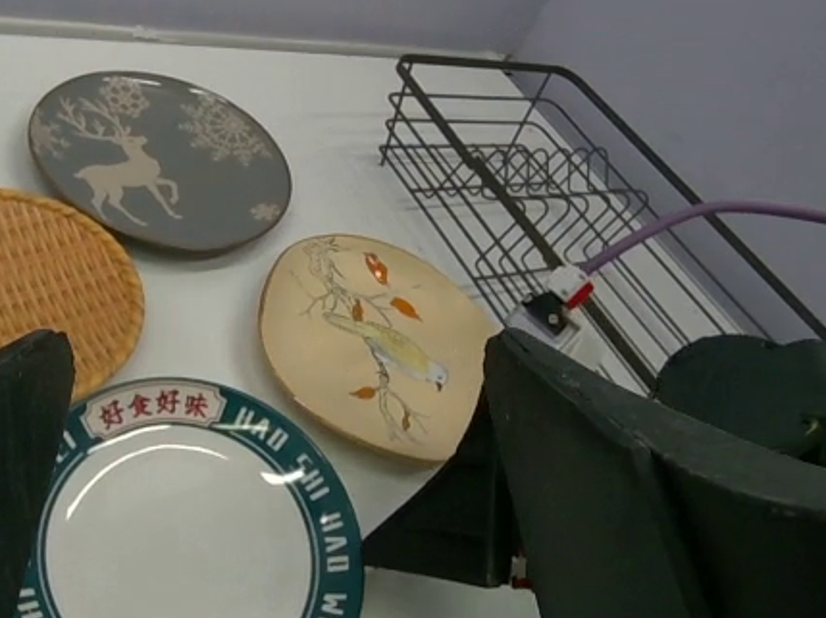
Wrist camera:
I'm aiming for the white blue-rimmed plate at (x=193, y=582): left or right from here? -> Left
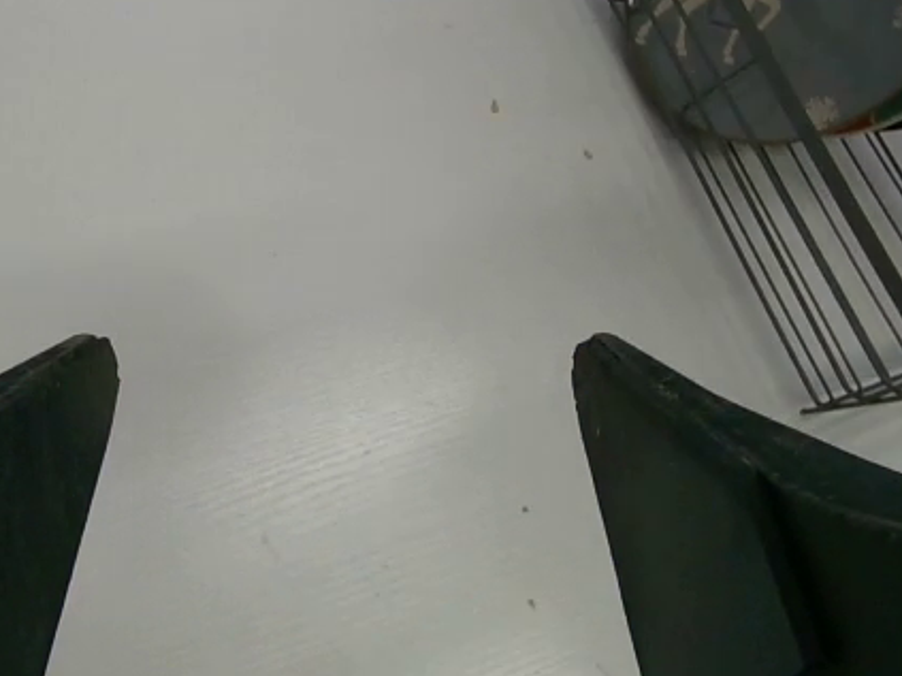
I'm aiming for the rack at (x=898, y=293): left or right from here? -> Right
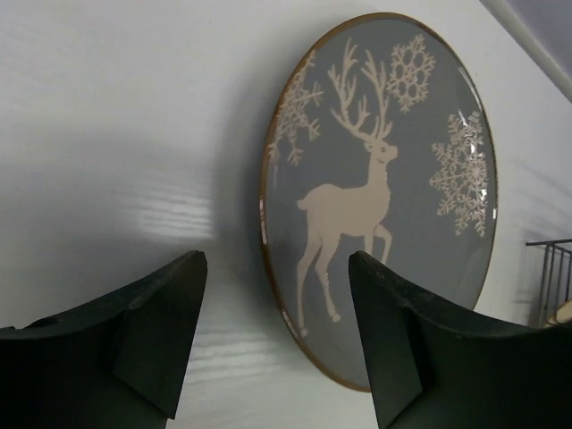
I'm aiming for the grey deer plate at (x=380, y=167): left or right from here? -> Right
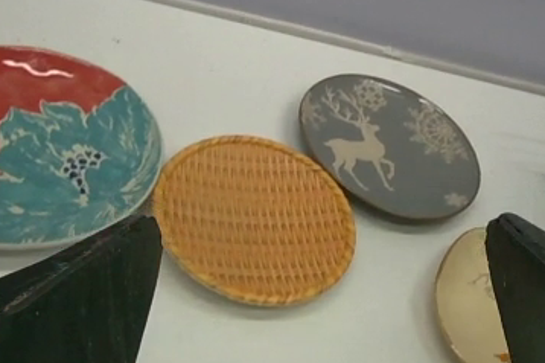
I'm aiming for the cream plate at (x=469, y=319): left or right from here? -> Right
